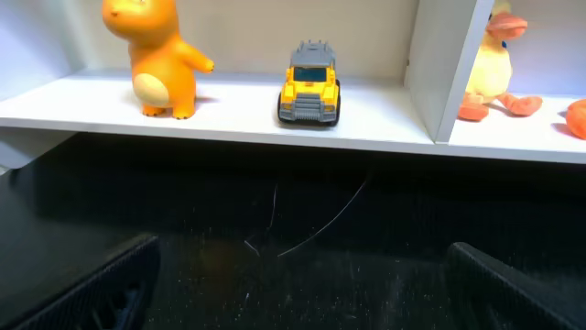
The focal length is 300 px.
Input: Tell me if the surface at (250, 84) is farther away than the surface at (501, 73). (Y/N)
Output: Y
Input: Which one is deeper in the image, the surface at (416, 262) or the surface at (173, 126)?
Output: surface at (173, 126)
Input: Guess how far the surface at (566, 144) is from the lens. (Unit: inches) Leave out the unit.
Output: 10.8
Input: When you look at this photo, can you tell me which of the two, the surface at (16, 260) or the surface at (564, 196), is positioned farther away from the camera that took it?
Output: surface at (564, 196)
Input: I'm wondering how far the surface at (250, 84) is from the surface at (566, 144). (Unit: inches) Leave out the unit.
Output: 14.1
